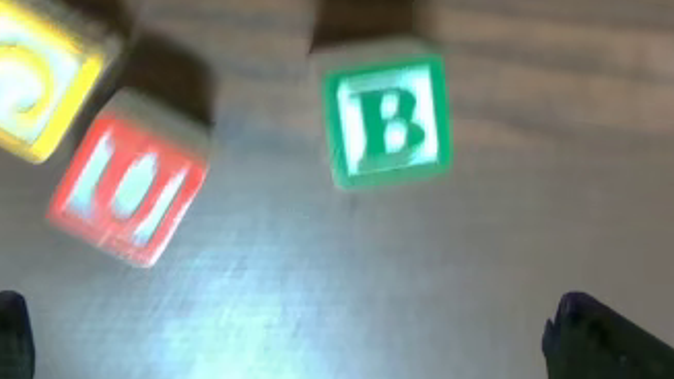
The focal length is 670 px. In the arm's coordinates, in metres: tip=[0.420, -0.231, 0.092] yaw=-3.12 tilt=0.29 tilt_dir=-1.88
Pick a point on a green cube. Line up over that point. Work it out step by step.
Green cube: at (384, 77)
Going straight down, the gripper lands at: (249, 149)
Gap right in the picture ≈ 0.031 m
Gap up in the picture ≈ 0.025 m
Picture right, in the arm's axes = (cos(yaw), sin(yaw)) = (cos(-3.12), sin(-3.12)) = (-1.000, -0.022)
Picture up, in the arm's axes = (-sin(yaw), cos(yaw)) = (0.022, -1.000)
Move = gap right × picture right + gap up × picture up = 0.031 × (-1.000, -0.022) + 0.025 × (0.022, -1.000) = (-0.030, -0.026) m
Goal = tip + move = (0.420, -0.231) + (-0.030, -0.026) = (0.390, -0.257) m
Distance to move = √((-0.030)² + (-0.026)²) = 0.040 m
Lined up before the move (within 0.02 m)? 0.040 ≥ 0.02, so no
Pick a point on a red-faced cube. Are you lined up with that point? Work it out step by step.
Red-faced cube: at (137, 176)
Going straight down, the gripper lands at: (249, 149)
Gap right in the picture ≈ -0.028 m
Gap up in the picture ≈ 0.002 m
Picture right, in the arm's axes = (cos(yaw), sin(yaw)) = (cos(-3.12), sin(-3.12)) = (-1.000, -0.022)
Picture up, in the arm's axes = (-sin(yaw), cos(yaw)) = (0.022, -1.000)
Move = gap right × picture right + gap up × picture up = -0.028 × (-1.000, -0.022) + 0.002 × (0.022, -1.000) = (0.028, -0.001) m
Goal = tip + move = (0.420, -0.231) + (0.028, -0.001) = (0.448, -0.232) m
Distance to move = √(0.028² + (-0.001)²) = 0.028 m
Lined up (within 0.02 m)? 0.028 ≥ 0.02, so no
